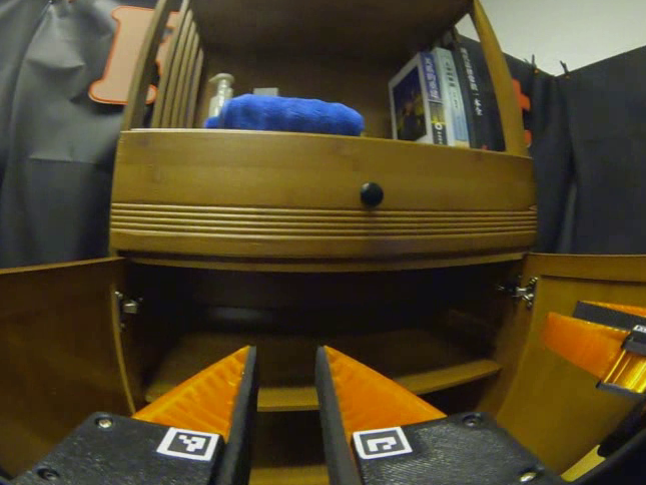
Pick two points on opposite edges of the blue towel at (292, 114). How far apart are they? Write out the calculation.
Actual span ≈ 16.8 cm
Endpoints: (221, 110), (362, 118)
Span in pixels = √((362 - 221)² + (118 - 110)²) = 141 px
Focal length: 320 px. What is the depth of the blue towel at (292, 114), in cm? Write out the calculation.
Distance = focal length × actual span / span in pixels = 320 × 16.8 / 141 = 38.1 cm
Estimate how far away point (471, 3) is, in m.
0.445
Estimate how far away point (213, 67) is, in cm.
72.6
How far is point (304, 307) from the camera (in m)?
0.621
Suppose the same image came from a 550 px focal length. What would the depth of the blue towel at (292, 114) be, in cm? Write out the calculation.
Distance = focal length × actual span / span in pixels = 550 × 16.8 / 141 = 65.5 cm
